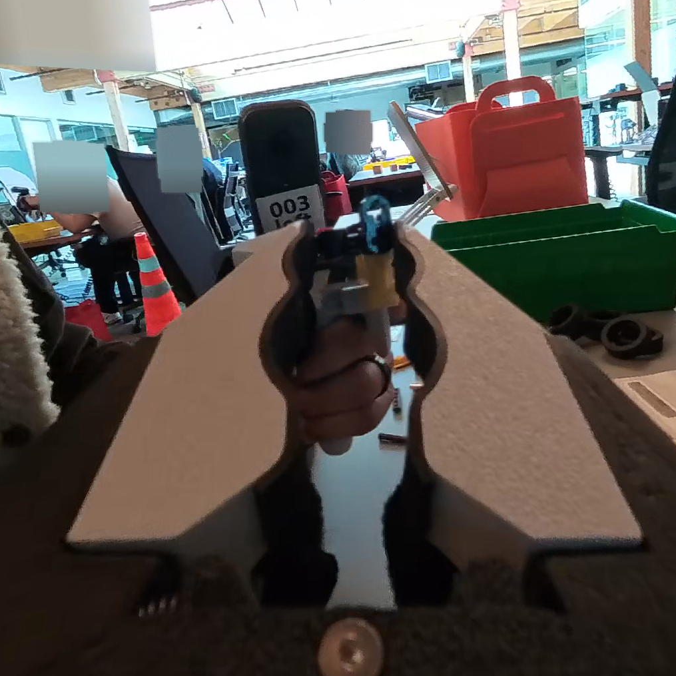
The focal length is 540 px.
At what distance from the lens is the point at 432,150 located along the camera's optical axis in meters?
1.290

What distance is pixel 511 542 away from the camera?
6.5 centimetres

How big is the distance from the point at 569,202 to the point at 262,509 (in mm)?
1225

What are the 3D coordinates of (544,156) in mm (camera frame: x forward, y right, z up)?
(1101, 448, 396)

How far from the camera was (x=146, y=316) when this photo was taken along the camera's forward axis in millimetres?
2543

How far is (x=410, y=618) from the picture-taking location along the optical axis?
0.055m

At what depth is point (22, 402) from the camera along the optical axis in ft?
0.939

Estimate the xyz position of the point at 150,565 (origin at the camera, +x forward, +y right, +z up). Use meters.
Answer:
(0.065, -0.021, -0.025)

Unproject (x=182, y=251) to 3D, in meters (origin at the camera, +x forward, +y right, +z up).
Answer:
(1.241, -0.355, 0.208)

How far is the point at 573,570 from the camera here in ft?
0.204

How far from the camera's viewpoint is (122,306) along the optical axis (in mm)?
3977

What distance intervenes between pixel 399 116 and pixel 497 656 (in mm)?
1068

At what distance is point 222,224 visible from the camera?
4425 mm

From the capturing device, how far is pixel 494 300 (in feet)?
0.335

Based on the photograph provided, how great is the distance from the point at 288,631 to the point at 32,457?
4.5cm
